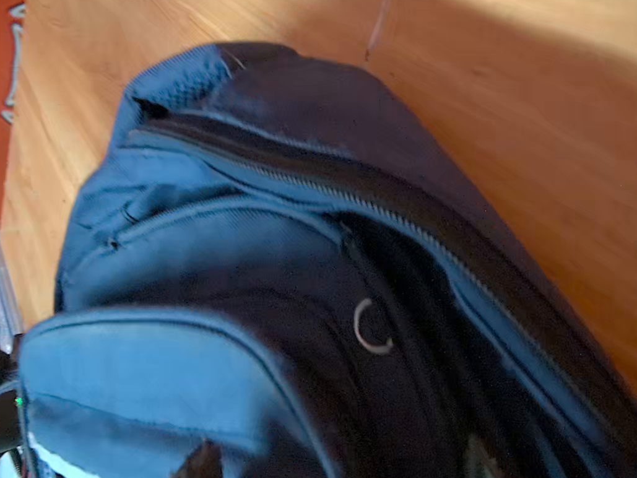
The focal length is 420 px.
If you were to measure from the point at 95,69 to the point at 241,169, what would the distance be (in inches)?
12.81

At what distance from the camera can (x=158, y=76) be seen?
16.0cm

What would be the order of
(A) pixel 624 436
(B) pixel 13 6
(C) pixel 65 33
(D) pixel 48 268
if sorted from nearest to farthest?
(A) pixel 624 436, (C) pixel 65 33, (D) pixel 48 268, (B) pixel 13 6

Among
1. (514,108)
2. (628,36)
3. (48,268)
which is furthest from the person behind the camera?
(48,268)

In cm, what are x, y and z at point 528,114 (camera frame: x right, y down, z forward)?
(6.4, -3.5, 12.1)

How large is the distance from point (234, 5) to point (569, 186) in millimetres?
190

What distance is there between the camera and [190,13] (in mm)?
255

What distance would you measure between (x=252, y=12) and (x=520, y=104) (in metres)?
0.149

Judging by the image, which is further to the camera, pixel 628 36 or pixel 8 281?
pixel 8 281

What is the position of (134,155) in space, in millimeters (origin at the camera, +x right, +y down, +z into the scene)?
(-67, -29, 156)

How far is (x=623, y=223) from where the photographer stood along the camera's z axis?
0.348 feet

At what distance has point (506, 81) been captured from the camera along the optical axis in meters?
0.125

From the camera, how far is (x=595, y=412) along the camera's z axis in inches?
3.26

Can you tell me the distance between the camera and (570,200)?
0.115 m

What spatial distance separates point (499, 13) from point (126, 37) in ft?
0.959

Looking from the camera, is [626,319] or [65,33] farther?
[65,33]

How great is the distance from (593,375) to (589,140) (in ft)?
0.200

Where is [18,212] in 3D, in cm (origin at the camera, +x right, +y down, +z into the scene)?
(-39.6, -3.4, 58.0)

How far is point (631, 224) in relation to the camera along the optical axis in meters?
0.105

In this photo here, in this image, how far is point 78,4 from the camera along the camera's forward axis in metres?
0.396

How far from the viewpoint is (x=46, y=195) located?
48.5 cm

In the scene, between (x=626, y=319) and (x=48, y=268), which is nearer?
(x=626, y=319)

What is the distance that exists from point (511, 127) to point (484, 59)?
0.077 feet
